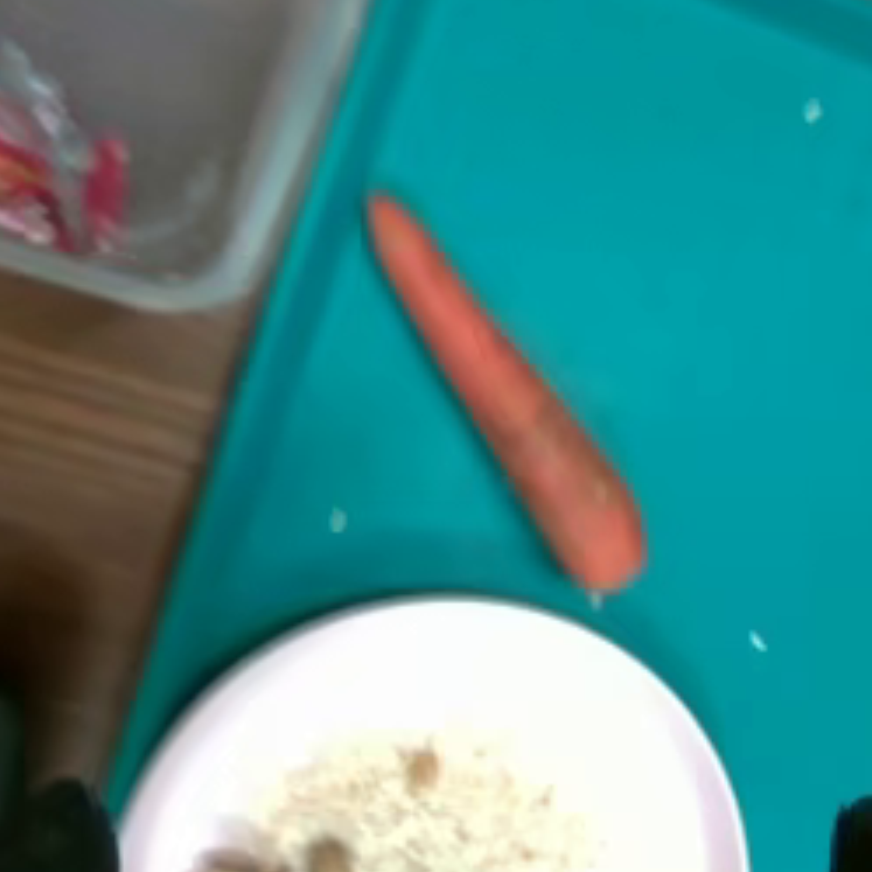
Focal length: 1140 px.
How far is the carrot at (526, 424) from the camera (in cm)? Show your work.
Real size ≈ 13.2 cm
Opposite edges: (374, 196), (631, 581)
Size in the image = √((631 − 374)² + (581 − 196)²) = 463 px
Depth = focal length × real size / size in the image = 1140 × 13.2 / 463 = 32.5 cm
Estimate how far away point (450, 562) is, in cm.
33.9
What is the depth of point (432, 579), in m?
0.34
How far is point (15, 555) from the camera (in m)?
0.32
